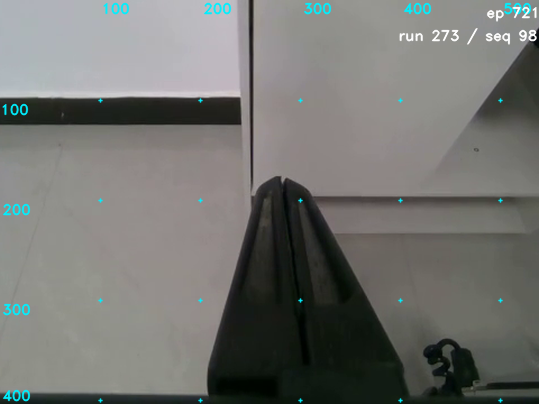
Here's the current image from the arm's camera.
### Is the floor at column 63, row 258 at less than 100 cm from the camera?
yes

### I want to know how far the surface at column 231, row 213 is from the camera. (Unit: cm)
68.9 cm

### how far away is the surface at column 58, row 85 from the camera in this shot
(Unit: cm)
69.3 cm

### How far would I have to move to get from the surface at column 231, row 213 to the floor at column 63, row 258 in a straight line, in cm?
30.4 cm

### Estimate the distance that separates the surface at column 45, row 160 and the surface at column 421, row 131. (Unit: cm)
69.1 cm

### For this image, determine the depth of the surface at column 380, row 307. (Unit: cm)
61.8 cm

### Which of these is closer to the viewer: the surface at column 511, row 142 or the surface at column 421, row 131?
the surface at column 421, row 131

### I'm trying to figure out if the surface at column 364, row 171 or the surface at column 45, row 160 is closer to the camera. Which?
the surface at column 364, row 171

